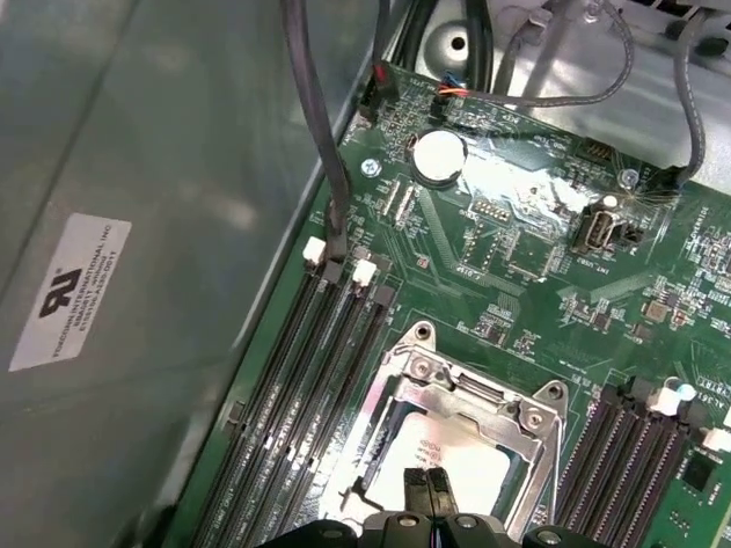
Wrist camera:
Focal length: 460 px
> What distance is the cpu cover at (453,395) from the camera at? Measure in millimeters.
174
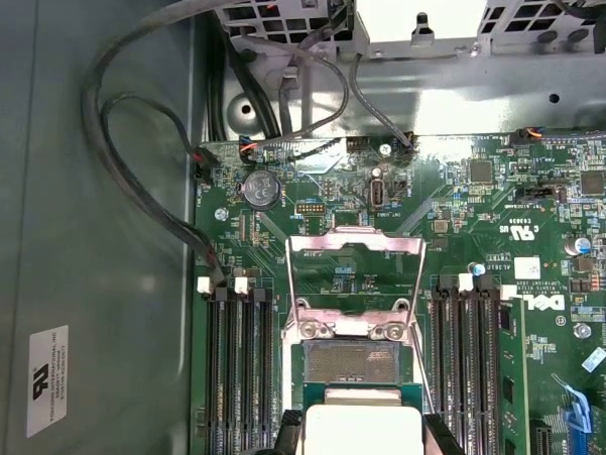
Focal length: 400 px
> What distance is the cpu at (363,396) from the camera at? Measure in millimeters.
152
